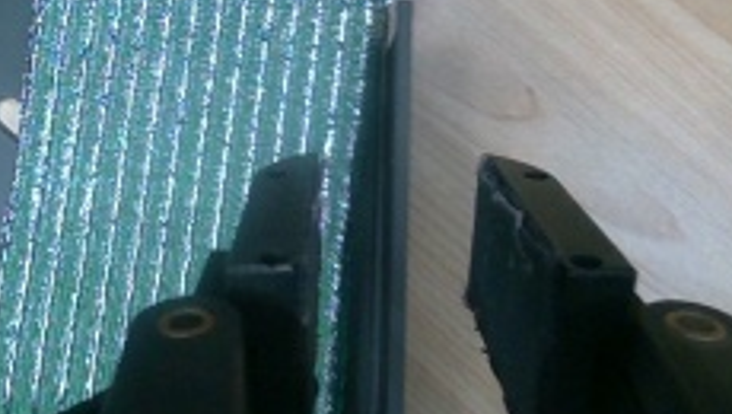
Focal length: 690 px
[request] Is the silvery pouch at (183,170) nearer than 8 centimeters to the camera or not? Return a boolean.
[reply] False
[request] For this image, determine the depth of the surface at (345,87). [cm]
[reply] About 16.1 centimeters.
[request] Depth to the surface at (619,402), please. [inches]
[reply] About 3.0 inches.
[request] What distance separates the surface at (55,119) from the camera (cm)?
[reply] About 16.0 centimeters.
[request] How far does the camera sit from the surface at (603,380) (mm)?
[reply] About 78 millimeters.
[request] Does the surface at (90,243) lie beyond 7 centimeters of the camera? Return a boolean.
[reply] True
